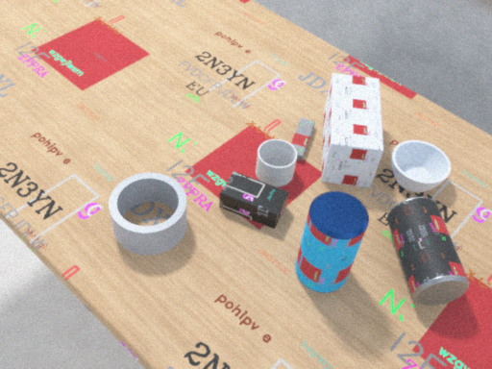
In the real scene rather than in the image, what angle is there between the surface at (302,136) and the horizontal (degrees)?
~1°.
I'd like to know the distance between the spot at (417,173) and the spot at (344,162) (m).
~0.129 m.
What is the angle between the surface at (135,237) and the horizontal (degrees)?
~90°.
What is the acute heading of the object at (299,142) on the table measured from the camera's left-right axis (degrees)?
~72°.
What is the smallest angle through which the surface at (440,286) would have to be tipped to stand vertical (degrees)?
~1°.
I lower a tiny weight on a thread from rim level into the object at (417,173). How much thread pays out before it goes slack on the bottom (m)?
~0.034 m.
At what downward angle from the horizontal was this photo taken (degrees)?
~50°.
